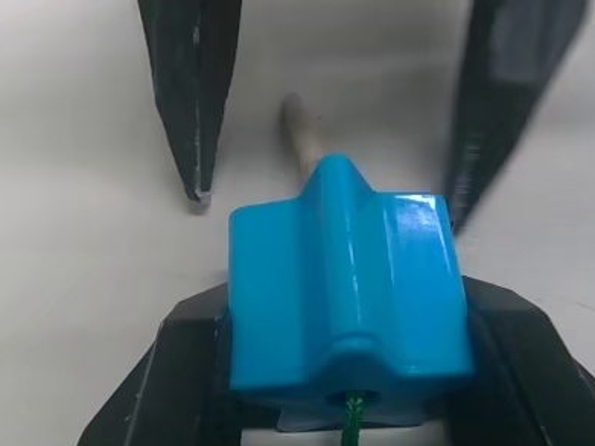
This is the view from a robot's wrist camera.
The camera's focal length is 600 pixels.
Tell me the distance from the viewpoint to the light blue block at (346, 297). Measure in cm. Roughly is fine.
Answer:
7 centimeters.
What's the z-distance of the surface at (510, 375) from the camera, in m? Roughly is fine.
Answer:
0.07 meters.
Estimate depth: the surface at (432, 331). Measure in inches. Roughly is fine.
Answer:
3 inches.
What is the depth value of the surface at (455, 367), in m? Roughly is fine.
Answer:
0.07 meters.
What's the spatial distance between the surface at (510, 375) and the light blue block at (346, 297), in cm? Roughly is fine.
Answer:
2 centimeters.
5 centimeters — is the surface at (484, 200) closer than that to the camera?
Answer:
No.
